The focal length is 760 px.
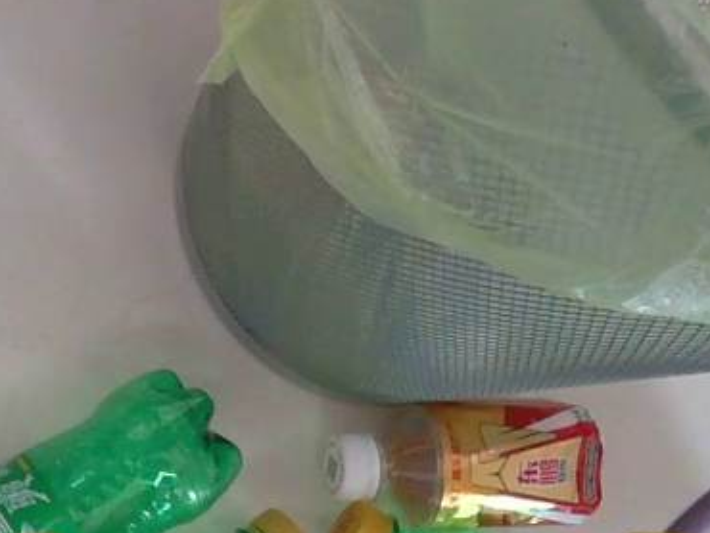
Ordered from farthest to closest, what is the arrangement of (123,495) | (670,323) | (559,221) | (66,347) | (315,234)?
(66,347) → (123,495) → (315,234) → (670,323) → (559,221)

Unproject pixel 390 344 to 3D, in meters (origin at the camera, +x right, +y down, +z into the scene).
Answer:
(0.012, 0.028, 0.269)

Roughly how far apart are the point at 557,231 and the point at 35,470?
0.689 ft

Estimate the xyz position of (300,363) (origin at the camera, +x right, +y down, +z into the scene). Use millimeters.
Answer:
(-25, 44, 341)

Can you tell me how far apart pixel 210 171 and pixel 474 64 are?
0.654 ft

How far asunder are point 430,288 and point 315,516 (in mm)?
181

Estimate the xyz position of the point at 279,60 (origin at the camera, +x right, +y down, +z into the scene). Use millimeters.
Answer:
(-20, -53, 196)

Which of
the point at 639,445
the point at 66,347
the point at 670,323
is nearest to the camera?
the point at 670,323

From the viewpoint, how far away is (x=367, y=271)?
0.237 metres

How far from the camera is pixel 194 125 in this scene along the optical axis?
350mm

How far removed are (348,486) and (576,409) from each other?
123mm

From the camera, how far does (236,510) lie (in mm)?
341

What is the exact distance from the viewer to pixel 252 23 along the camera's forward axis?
201 mm

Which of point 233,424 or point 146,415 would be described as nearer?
point 146,415

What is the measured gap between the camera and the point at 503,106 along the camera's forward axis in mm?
134

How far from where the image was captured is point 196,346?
355 millimetres

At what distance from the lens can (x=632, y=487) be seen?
1.466 ft

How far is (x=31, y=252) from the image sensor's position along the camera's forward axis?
13.12 inches

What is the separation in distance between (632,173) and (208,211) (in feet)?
0.762

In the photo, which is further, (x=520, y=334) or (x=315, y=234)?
(x=315, y=234)

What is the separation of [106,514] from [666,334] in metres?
0.197

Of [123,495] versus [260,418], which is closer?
[123,495]

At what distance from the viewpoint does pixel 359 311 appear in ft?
0.860
